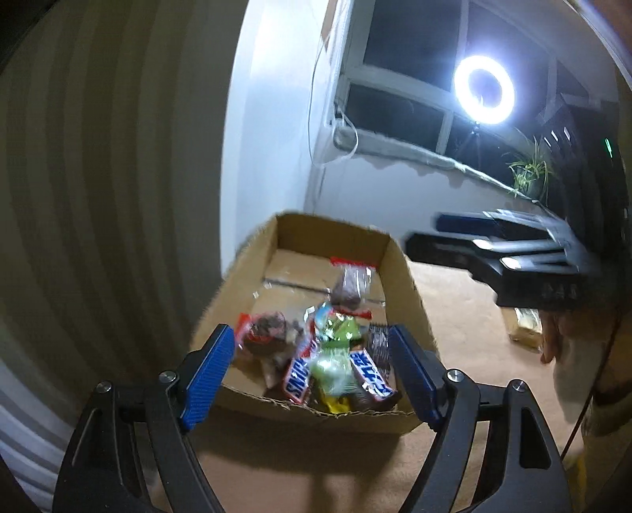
**Is the surface at (409, 275) more remote from the camera than the surface at (501, 201)?**
No.

**Could you estimate how far the surface at (329, 201) is from the camera? I need it in metres.**
0.817 m.

**does the surface at (328, 258) sit closer to the lens than the surface at (315, 296) does**
No.

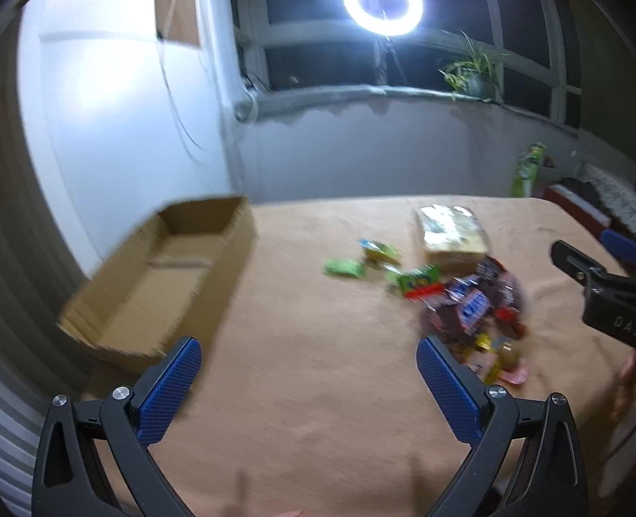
**Is the surface at (386, 136) more remote from the camera than the surface at (446, 387)?**
Yes.

**Could you estimate how far the surface at (219, 328) is from the camera? I need it in metres.**
0.232 m.

**does the surface at (323, 402) sit closer to the lens than the surface at (408, 328) does**
Yes.

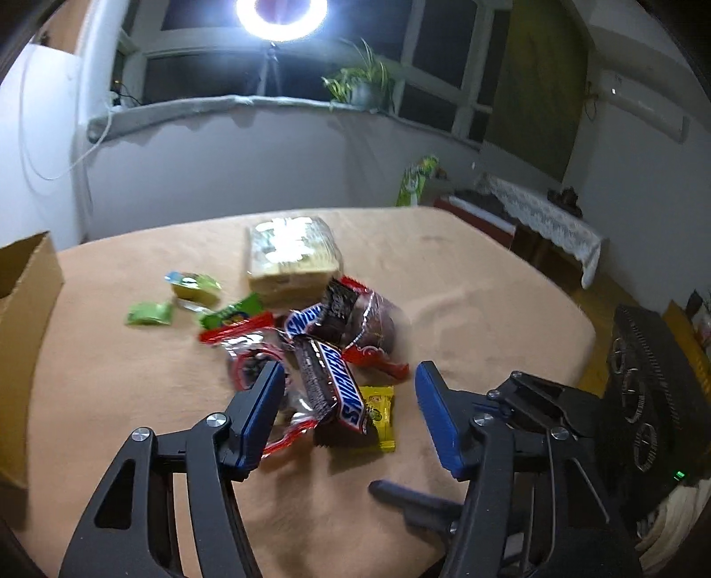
**Is the surface at (458, 447) more remote from the camera than the surface at (312, 254)?**
No.

**Could you estimate how far the surface at (433, 223) is from the camera? I need it in metres.**
0.466 m.

**does the surface at (307, 438) sit closer to the lens than the surface at (256, 455) does**
No.

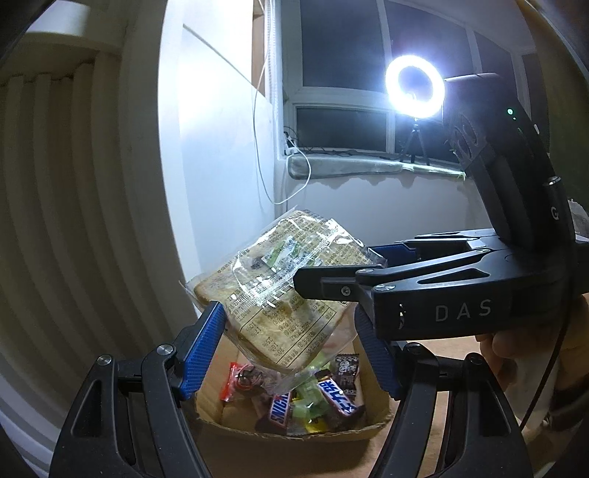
**Is the surface at (161, 278) more remote from the camera than the surface at (342, 179)?**
No.

**Could you estimate how far the surface at (387, 150) is from the camera? I need it in metres.**
1.413 m.

**does the surface at (241, 388) sit closer to the lens than the surface at (208, 195) does**
Yes.

